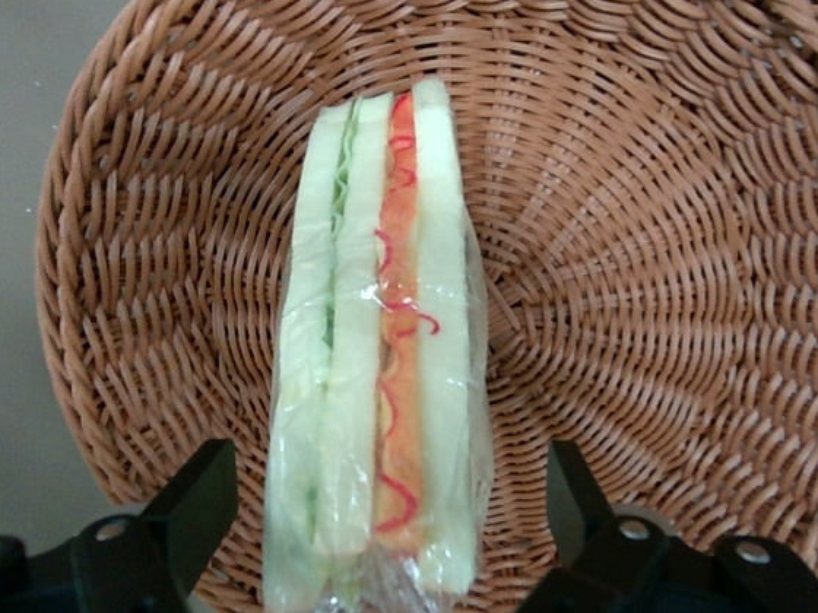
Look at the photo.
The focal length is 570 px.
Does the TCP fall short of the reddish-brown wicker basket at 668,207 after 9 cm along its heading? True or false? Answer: false
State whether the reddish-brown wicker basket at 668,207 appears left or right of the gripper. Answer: right
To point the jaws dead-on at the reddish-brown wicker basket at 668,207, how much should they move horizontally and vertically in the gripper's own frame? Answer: right 9.8 cm, up 6.7 cm
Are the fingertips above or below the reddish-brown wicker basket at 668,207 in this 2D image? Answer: below
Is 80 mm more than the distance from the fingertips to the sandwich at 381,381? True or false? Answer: true
